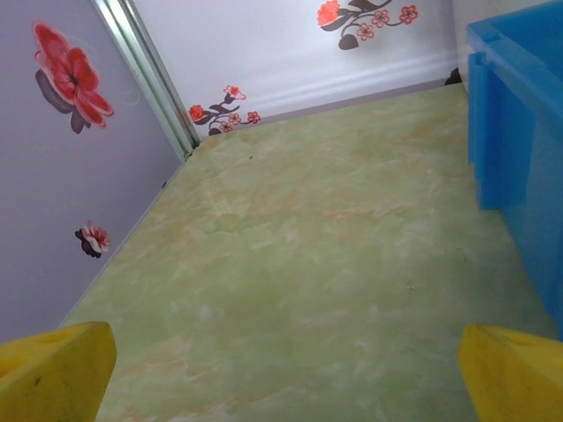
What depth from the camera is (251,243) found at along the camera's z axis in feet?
0.939

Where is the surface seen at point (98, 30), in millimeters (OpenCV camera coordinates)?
(-235, -231, 437)

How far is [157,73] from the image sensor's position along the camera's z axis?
0.493 metres

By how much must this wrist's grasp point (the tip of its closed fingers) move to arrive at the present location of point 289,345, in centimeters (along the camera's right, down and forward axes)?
(0.4, 4.9, 10.7)

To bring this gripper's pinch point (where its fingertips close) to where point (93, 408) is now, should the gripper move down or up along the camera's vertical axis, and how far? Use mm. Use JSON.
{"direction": "down", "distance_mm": 19}

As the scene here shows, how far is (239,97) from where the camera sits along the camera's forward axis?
0.511 metres

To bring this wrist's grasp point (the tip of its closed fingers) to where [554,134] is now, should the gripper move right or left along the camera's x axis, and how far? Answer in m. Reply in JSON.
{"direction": "right", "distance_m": 0.091}

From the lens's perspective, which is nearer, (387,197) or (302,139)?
(387,197)

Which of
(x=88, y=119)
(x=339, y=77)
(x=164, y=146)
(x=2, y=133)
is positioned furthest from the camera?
(x=164, y=146)

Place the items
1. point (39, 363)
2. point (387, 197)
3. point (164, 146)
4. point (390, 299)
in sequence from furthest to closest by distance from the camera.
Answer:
point (164, 146) > point (387, 197) > point (390, 299) > point (39, 363)

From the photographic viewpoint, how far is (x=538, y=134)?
0.433 feet

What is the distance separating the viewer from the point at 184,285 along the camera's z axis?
272mm

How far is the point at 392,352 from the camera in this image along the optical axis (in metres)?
0.179

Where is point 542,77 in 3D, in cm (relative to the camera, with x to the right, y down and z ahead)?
(9.7, -5.0, 12.8)

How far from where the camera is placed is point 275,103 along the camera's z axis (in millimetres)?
505

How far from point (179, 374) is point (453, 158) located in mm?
266

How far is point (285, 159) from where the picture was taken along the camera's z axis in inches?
15.10

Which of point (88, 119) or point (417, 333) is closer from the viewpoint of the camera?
point (417, 333)

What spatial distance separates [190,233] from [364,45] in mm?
316

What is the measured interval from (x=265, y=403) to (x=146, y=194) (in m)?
0.379

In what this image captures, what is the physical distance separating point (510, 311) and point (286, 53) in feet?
1.315

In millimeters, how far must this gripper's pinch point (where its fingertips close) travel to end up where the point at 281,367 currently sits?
114

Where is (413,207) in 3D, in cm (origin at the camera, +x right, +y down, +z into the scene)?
(10.0, -0.2, 25.9)

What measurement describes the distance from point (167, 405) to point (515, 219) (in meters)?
0.227

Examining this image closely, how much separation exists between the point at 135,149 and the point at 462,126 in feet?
1.320

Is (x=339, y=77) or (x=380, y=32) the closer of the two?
(x=380, y=32)

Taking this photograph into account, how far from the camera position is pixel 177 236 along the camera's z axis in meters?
0.329
